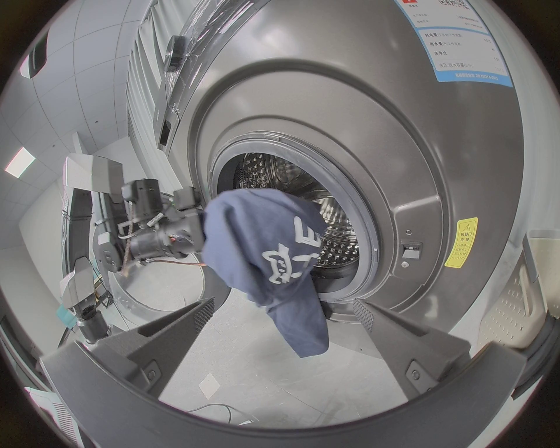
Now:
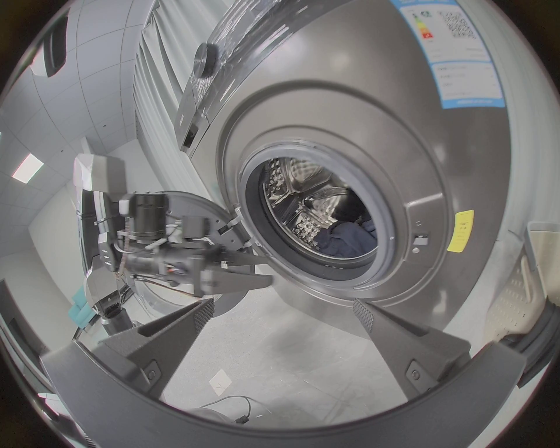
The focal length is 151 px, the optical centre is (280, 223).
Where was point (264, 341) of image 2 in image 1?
[246, 348]
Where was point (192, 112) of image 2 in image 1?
[164, 108]
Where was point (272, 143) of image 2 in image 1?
[238, 138]
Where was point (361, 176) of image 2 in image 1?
[336, 173]
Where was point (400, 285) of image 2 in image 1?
[385, 301]
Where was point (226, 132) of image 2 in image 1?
[196, 127]
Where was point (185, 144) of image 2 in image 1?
[162, 142]
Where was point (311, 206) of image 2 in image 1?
hidden
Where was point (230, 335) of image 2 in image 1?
[212, 341]
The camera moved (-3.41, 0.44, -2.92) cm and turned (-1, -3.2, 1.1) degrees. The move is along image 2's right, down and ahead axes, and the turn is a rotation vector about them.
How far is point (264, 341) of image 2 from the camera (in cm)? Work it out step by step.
Match in image 1: (246, 348)
Lens distortion: too large to triangulate
Estimated depth ≈ 55.7 cm
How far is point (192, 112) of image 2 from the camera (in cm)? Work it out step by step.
Match in image 1: (164, 108)
Lens distortion: too large to triangulate
Estimated depth ≈ 23.1 cm
